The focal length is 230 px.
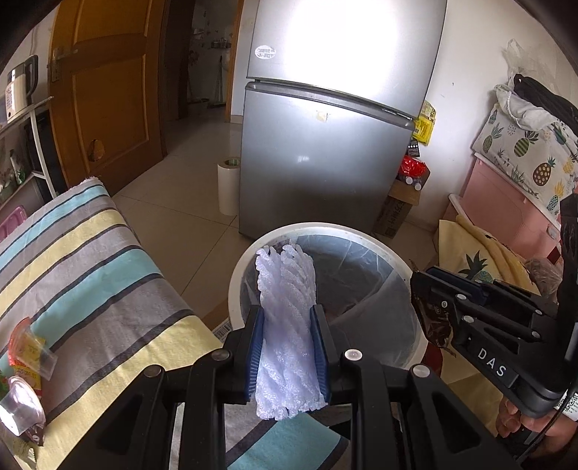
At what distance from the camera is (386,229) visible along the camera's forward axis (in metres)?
1.09

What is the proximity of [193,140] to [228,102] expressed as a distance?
2.455 feet

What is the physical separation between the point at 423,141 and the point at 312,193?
639 millimetres

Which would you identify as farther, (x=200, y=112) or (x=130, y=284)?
(x=200, y=112)

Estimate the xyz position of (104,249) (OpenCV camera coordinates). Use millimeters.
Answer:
(-200, 11, 186)

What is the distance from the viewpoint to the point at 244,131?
0.64 metres

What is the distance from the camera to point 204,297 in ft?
2.35

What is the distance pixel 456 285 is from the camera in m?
0.14

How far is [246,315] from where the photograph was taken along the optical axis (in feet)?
0.74

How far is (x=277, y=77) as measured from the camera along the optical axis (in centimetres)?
51.1

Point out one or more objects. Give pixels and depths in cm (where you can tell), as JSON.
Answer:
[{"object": "wrappers", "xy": [28, 349]}, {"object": "table", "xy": [106, 274], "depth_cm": 16.5}]

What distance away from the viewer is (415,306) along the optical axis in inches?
6.04

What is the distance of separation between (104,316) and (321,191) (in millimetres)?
641

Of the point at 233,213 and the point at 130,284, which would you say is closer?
the point at 130,284

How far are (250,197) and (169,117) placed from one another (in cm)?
242.6

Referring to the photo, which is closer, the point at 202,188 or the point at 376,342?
the point at 376,342

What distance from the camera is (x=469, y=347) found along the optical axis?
7.2 cm

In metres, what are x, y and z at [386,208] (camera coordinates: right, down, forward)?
(0.468, -0.135, 1.015)
